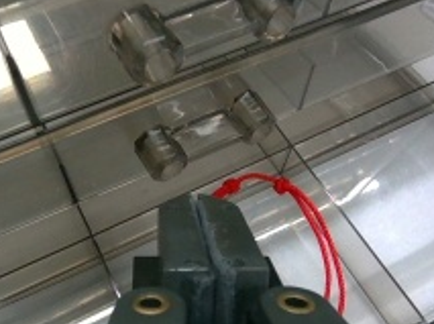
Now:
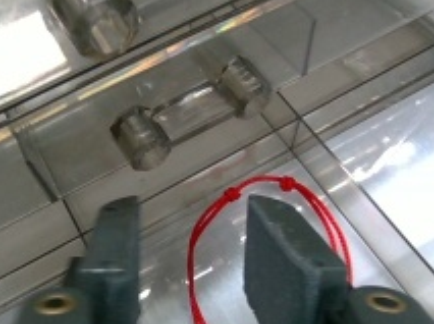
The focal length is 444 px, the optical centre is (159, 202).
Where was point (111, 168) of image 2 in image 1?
[129, 177]
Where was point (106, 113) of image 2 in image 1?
[132, 129]
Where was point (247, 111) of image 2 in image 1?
[254, 137]
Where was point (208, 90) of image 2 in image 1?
[220, 117]
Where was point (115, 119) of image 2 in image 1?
[139, 134]
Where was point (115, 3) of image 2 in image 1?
[167, 42]
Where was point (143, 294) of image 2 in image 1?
hidden
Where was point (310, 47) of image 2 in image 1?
[307, 87]
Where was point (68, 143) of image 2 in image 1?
[98, 152]
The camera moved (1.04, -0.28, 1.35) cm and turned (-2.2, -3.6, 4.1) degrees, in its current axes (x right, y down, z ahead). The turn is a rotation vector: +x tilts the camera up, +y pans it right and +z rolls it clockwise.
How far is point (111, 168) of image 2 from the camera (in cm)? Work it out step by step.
In image 1: (129, 177)
Lens distortion: small
With the camera's turn undone = (129, 177) rotated by (2.2, 3.6, -4.1) degrees = (155, 161)
Shift in x = 155 - 111 = 44 px
Pixels from centre = 155 - 159 = -4 px
Depth = (focal length * move right - pixels from centre * move ahead) / shift = (444 * 1.04 - (-4) * 1.35) / 44 = (461.76 - (-5.4)) / 44 = 467.16 / 44 = 10.6 cm
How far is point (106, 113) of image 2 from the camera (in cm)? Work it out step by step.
In image 1: (132, 129)
Lens distortion: small
With the camera's turn undone = (132, 129) rotated by (2.2, 3.6, -4.1) degrees = (154, 113)
Shift in x = 154 - 106 = 48 px
Pixels from centre = 154 - 159 = -5 px
Depth = (focal length * move right - pixels from centre * move ahead) / shift = (444 * 1.04 - (-5) * 1.35) / 48 = (461.76 - (-6.75)) / 48 = 468.51 / 48 = 9.8 cm
